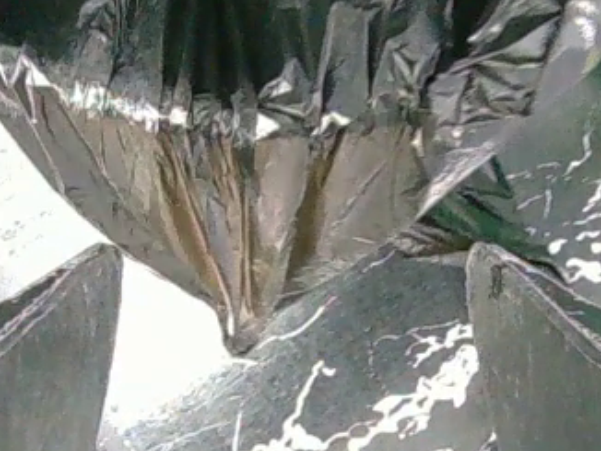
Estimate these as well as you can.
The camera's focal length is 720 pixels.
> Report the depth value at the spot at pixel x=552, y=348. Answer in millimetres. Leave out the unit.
102
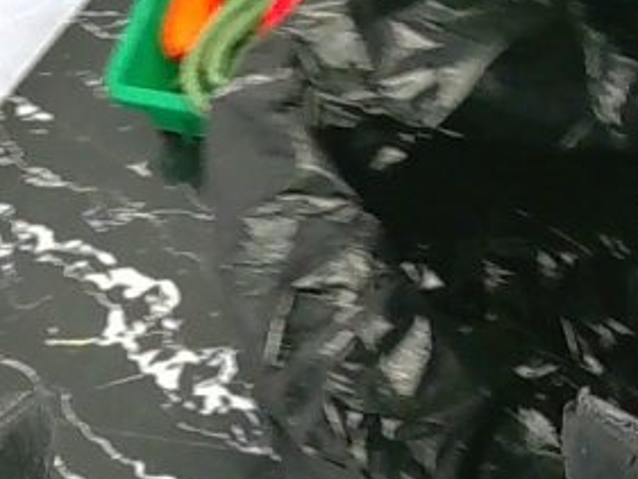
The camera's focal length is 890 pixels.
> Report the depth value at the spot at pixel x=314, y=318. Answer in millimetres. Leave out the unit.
237
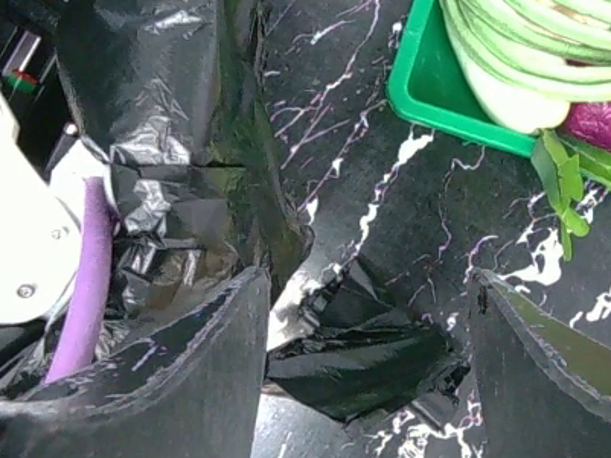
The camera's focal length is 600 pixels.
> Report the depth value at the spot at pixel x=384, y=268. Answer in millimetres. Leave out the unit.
414
